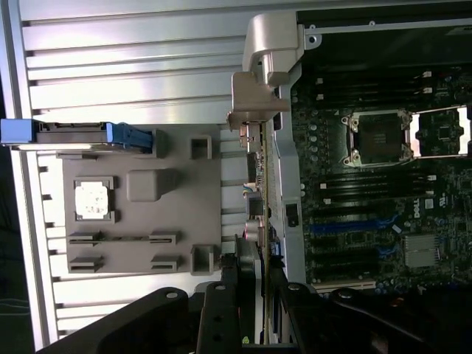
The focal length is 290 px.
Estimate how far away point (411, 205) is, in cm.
39.9
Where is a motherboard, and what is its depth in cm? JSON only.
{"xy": [382, 136], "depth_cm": 39.0}
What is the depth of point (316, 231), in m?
0.395
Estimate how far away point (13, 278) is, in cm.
127.1
